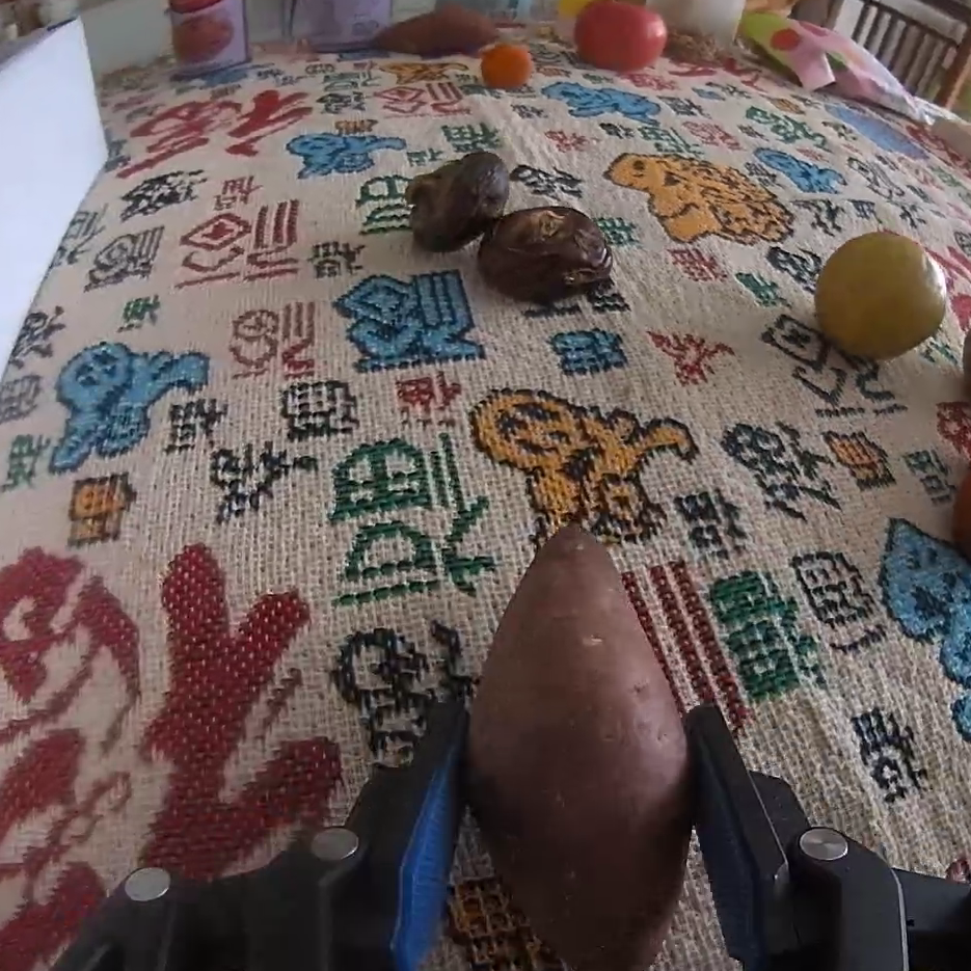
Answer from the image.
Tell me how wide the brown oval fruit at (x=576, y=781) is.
1.5 inches.

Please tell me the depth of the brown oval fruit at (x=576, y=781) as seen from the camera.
3.6 inches.

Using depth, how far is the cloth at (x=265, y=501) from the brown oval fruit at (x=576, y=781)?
4.3 inches.

